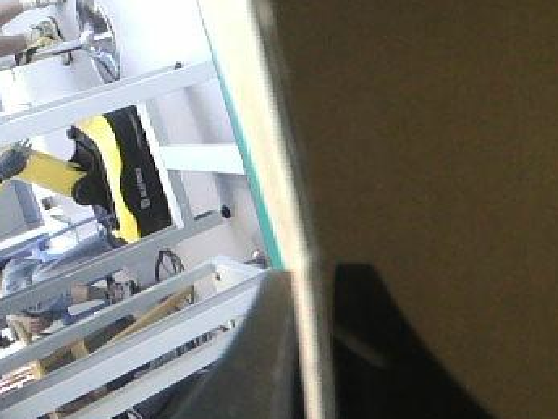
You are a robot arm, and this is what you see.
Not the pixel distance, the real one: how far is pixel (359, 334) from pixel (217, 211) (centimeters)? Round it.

334cm

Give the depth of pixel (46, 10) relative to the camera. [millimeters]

4393mm

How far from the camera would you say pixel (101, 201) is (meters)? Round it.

3.80m

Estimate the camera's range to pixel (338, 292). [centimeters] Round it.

11cm

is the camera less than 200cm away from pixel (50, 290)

nope

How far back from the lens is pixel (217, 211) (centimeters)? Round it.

342cm

